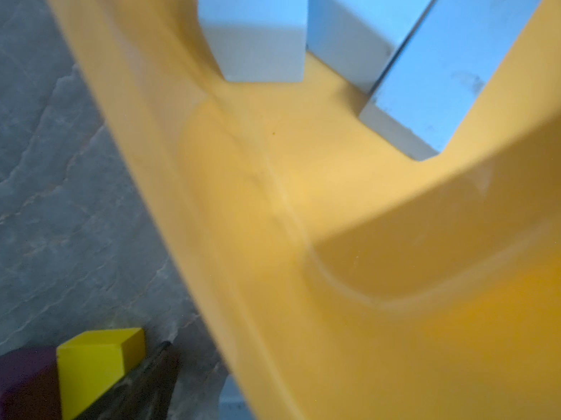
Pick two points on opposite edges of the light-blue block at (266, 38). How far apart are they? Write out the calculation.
Actual span ~ 2.9 cm
Opposite edges: (205, 38), (305, 38)
Span in the image = 305 - 205 = 100 px
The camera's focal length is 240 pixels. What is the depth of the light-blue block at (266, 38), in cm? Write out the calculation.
Distance from the camera = focal length * actual span / span in the image = 240 * 2.9 / 100 = 7.0 cm
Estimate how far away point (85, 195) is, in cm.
9.8
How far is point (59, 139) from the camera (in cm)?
9.8
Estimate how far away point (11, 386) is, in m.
0.07
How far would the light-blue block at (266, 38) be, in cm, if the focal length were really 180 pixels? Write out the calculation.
Distance from the camera = focal length * actual span / span in the image = 180 * 2.9 / 100 = 5.2 cm
